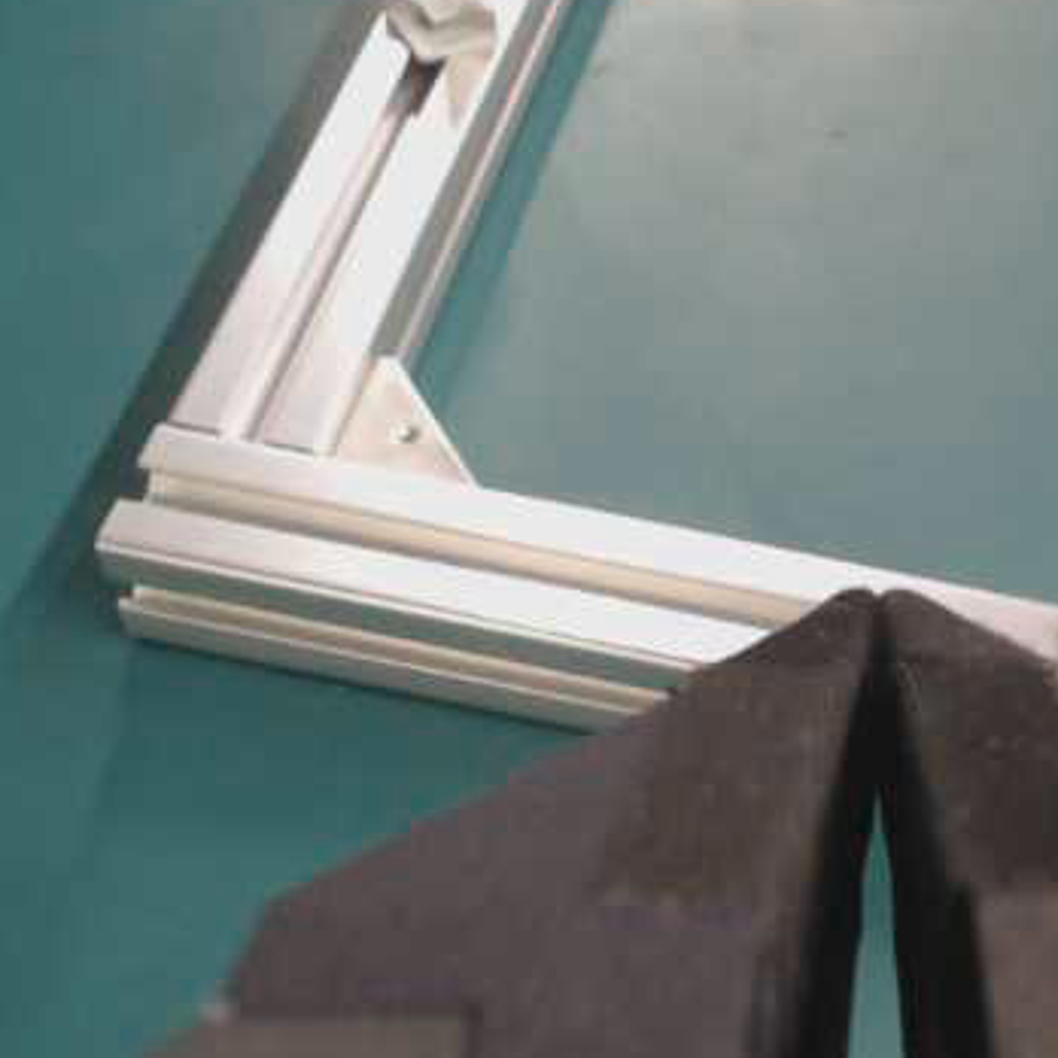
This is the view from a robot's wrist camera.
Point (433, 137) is 23 mm above the table.
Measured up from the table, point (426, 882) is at 243 mm.
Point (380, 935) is 246 mm above the table.
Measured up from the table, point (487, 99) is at 19 mm.
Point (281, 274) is 24 mm above the table.
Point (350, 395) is 18 mm above the table.
